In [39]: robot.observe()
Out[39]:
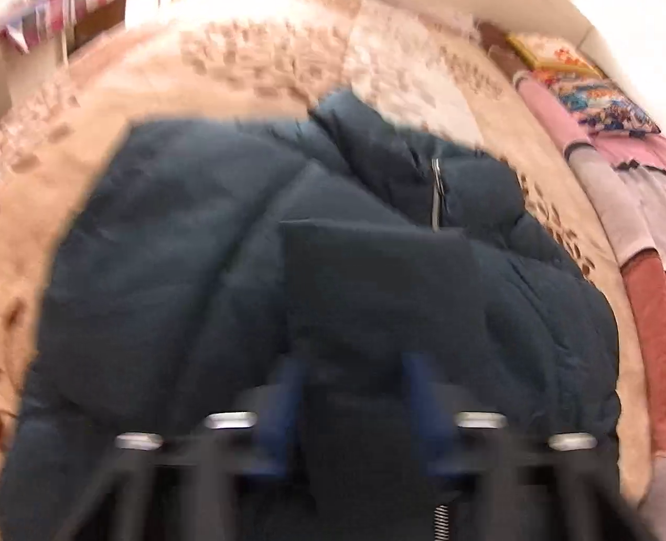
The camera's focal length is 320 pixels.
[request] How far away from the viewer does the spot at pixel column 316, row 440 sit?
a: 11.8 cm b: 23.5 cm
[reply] a: 11.8 cm
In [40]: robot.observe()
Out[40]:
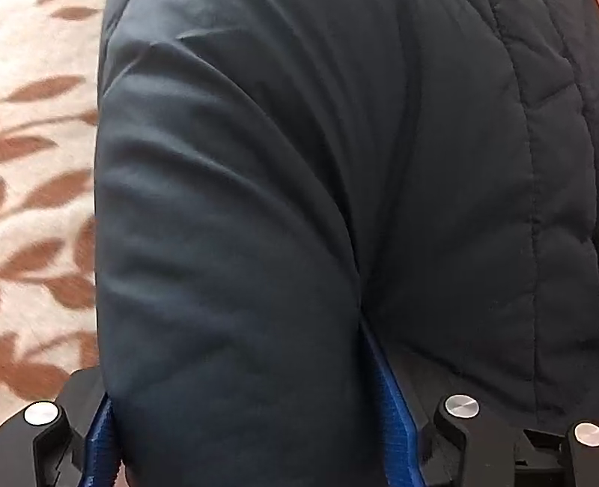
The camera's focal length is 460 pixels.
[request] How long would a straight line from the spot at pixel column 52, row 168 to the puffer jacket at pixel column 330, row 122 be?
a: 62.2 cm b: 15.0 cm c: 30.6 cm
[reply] b: 15.0 cm
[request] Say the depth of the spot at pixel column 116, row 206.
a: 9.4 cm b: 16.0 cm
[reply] a: 9.4 cm
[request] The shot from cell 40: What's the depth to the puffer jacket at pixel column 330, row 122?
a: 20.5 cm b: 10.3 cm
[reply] b: 10.3 cm
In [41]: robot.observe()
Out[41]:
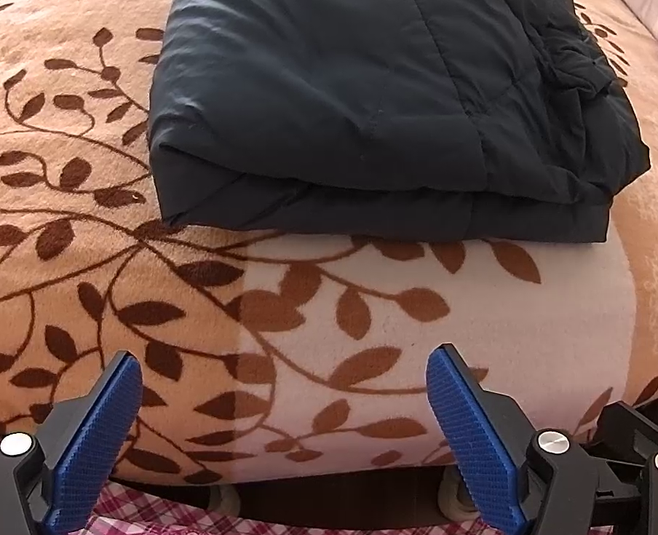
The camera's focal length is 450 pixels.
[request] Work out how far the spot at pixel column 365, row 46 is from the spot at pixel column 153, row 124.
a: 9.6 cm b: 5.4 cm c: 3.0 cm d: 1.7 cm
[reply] a: 9.6 cm
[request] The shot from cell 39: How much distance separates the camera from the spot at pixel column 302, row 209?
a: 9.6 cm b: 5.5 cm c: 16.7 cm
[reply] c: 16.7 cm
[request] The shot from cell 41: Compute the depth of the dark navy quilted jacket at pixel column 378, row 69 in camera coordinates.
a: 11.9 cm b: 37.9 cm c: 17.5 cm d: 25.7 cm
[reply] c: 17.5 cm
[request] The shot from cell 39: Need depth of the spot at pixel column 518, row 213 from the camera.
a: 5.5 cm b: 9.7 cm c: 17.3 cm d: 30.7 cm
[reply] d: 30.7 cm
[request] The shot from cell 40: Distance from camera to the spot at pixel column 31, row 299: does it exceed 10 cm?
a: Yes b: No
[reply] a: Yes
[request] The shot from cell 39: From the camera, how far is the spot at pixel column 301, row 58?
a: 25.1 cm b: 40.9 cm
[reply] b: 40.9 cm
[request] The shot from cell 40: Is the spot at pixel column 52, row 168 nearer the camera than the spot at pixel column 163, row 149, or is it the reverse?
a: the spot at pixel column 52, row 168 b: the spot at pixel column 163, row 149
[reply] b: the spot at pixel column 163, row 149
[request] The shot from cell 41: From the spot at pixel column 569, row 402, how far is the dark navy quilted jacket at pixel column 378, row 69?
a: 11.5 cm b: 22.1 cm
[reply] b: 22.1 cm
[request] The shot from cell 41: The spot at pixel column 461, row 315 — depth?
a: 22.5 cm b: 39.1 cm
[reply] a: 22.5 cm
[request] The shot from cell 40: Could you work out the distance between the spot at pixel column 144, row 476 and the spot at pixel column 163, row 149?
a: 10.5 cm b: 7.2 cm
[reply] b: 7.2 cm
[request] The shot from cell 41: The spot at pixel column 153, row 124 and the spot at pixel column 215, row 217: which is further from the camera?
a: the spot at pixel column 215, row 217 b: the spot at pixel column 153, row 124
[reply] a: the spot at pixel column 215, row 217
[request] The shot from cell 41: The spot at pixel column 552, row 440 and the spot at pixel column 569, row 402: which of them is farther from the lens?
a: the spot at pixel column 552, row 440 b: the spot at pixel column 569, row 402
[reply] b: the spot at pixel column 569, row 402
